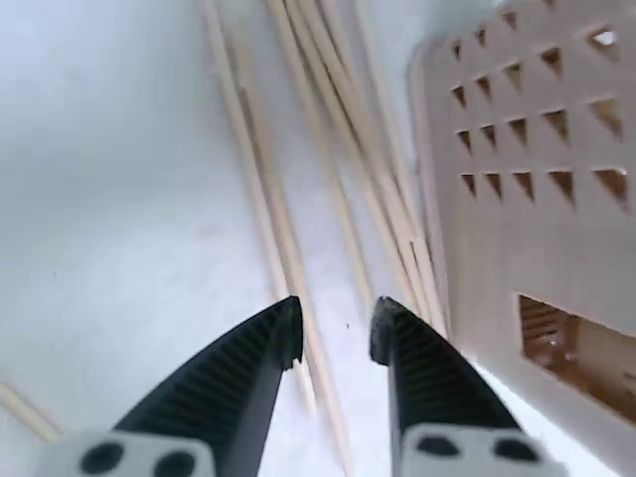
Input: how far away is the spot at pixel (x=479, y=71) from the camera in this shot
In mm, please.
Output: 156 millimetres
Input: What distance separates the spot at pixel (x=270, y=146) from the camera, in mm?
Output: 184 millimetres
Input: Camera distance of the spot at pixel (x=504, y=290), in mm?
Output: 165 millimetres
Input: how much deeper in the frame is the spot at pixel (x=522, y=290) than the spot at pixel (x=605, y=106)
In mm, please.
Output: 45 millimetres
Input: please estimate depth for the spot at pixel (x=208, y=223)
In mm, please.
Output: 182 millimetres
Input: distance from the spot at pixel (x=132, y=53) to the spot at pixel (x=208, y=223), in mm?
Output: 70 millimetres
